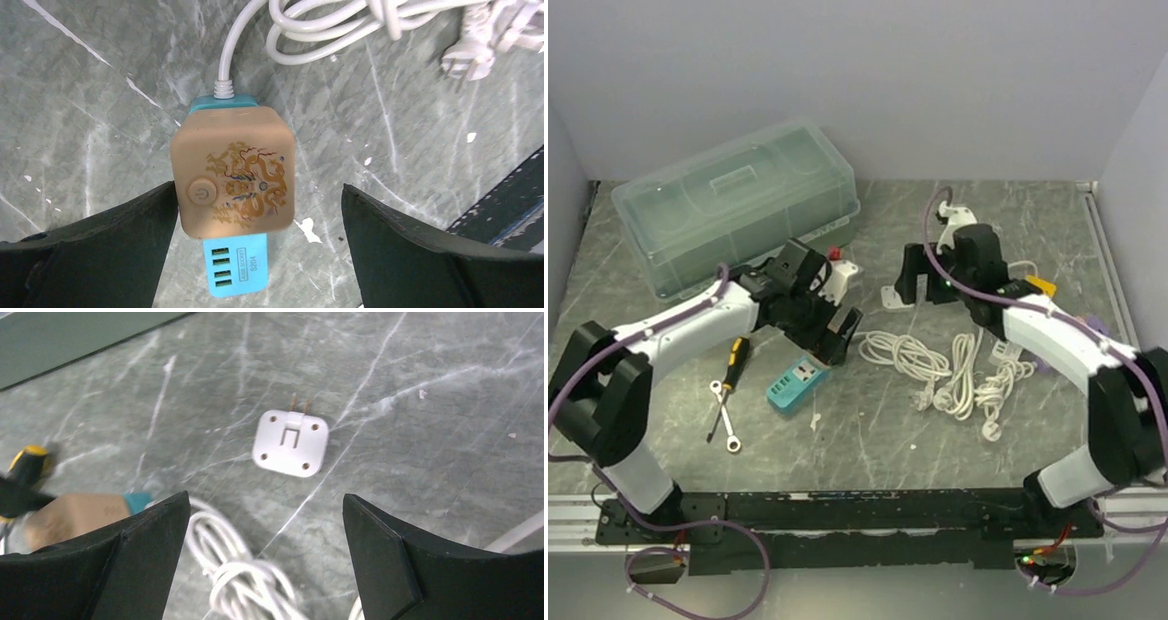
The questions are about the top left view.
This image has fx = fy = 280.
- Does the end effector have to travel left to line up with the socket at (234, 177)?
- Yes
